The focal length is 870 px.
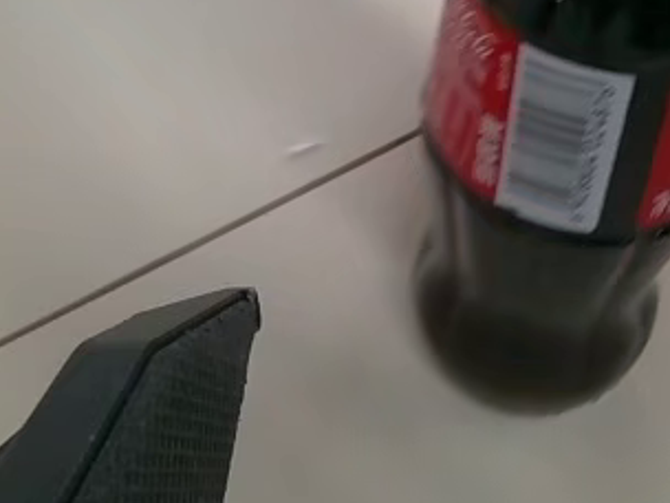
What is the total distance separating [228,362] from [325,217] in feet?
0.440

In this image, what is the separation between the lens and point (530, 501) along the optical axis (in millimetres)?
181

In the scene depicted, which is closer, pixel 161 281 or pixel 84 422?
pixel 84 422

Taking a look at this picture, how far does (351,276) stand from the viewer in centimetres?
21.6

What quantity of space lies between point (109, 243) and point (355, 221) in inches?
2.40

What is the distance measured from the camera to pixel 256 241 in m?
0.224

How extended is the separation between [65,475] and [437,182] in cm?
10.5

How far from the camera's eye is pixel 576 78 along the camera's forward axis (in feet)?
0.394

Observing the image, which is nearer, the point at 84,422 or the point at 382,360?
the point at 84,422

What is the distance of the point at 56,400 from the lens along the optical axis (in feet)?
0.246

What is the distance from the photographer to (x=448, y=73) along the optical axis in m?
0.140

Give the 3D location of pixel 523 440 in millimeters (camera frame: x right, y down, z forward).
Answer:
(42, 42, 189)

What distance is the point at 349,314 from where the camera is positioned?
0.690 feet

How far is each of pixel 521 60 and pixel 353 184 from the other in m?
0.111

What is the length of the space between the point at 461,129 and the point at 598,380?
8.1cm

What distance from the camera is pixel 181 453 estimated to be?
0.266ft

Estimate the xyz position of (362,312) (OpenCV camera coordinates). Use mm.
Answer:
(7, 15, 211)

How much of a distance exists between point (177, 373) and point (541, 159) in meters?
0.072

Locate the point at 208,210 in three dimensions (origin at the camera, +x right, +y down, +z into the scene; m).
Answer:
(-0.032, -0.010, 0.230)

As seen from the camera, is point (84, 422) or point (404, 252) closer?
point (84, 422)

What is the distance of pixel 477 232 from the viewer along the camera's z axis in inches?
6.04
